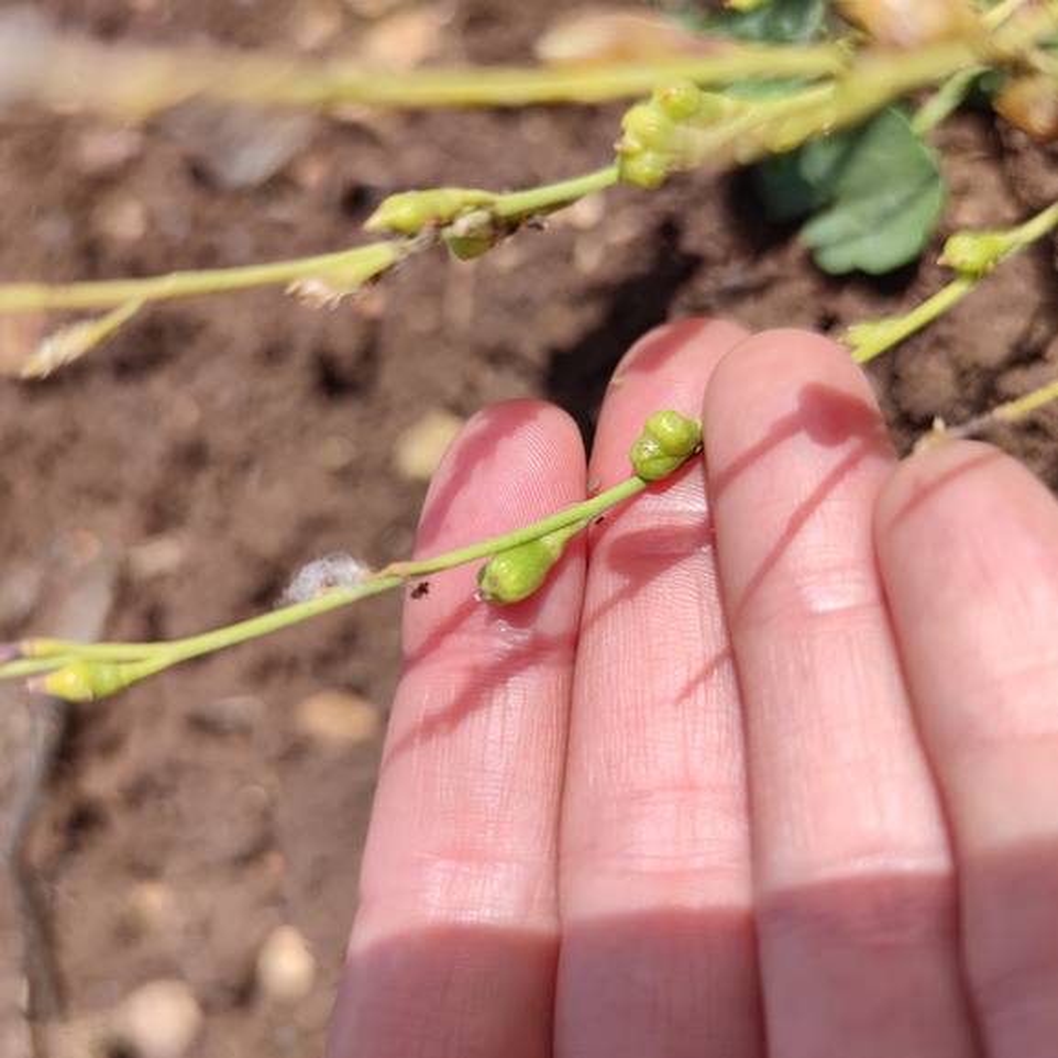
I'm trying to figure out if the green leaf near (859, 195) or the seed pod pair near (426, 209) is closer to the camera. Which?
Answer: the seed pod pair
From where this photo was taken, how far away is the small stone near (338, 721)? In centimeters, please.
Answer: roughly 21 cm
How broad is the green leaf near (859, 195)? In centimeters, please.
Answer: roughly 2 cm
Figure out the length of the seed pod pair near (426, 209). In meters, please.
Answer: roughly 0.01 m
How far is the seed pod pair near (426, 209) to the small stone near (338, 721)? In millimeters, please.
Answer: roughly 109 mm
